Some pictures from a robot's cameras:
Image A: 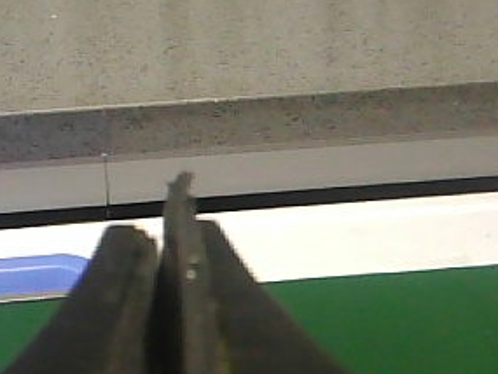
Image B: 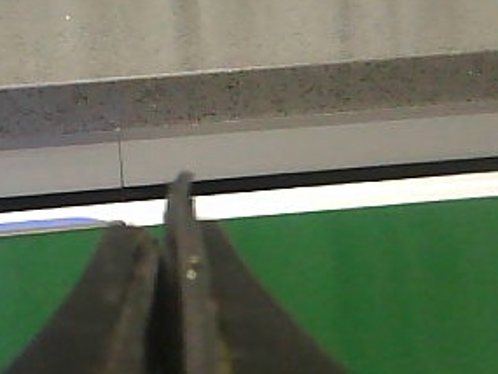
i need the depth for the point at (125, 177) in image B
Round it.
25 in
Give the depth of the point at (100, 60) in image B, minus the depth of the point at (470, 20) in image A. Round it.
-5 in
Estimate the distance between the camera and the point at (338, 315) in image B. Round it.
15 in
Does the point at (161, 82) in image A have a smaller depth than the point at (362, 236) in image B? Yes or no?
No
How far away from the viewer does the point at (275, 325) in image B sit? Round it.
4 in
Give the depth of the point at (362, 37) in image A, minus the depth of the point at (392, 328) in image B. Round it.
14 in
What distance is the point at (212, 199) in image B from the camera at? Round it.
25 in
